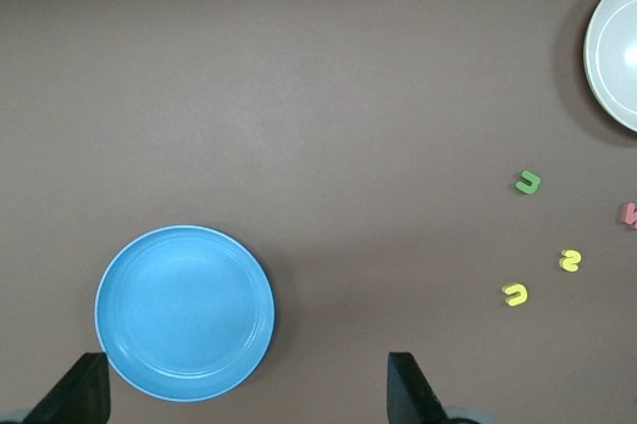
fingertip-to-blue plate @ <183, 314> lateral offset - 10.0 centimetres to the left.
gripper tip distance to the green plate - No green plate in this image.
